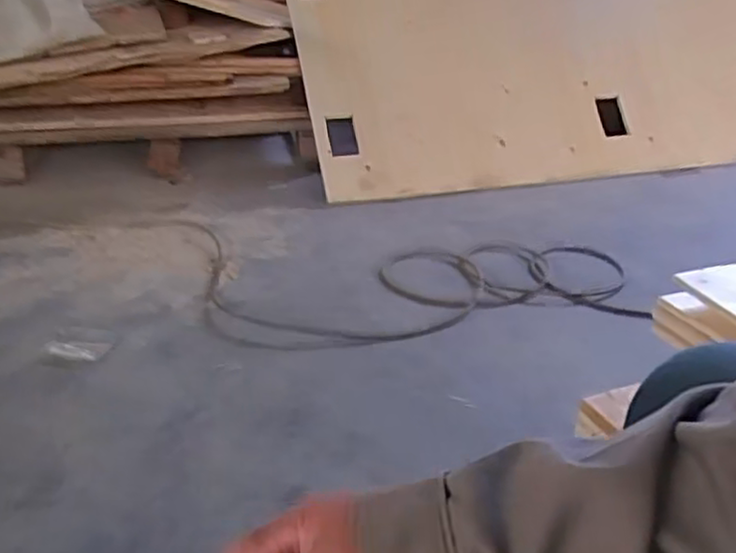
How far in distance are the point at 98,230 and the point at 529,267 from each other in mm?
1074

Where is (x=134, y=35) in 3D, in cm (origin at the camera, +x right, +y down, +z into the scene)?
(-63.3, -65.3, 192.3)

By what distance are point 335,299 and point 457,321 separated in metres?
0.27

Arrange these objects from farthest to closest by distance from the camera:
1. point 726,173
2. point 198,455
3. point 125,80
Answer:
point 726,173 → point 125,80 → point 198,455

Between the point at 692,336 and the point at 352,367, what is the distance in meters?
0.60

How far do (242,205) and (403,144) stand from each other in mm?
528

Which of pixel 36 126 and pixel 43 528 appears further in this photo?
pixel 36 126

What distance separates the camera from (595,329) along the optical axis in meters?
1.46

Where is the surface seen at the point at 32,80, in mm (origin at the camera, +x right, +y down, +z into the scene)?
(-872, -509, 1843)

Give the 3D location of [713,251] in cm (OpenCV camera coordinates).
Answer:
(99.2, -7.1, 204.1)

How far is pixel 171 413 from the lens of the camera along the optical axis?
118.2 centimetres

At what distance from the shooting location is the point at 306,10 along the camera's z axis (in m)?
2.25

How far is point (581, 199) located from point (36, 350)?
155.8 cm

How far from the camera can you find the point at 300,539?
392mm

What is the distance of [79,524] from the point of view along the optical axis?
966 mm

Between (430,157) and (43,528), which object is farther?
(430,157)

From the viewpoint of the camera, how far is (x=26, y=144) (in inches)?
82.67

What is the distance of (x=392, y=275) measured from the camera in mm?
1697

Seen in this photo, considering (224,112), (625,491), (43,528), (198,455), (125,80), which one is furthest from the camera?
(224,112)

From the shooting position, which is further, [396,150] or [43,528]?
[396,150]

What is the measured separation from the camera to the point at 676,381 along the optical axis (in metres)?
0.53

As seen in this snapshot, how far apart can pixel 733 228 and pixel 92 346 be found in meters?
1.81

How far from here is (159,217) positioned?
6.214ft
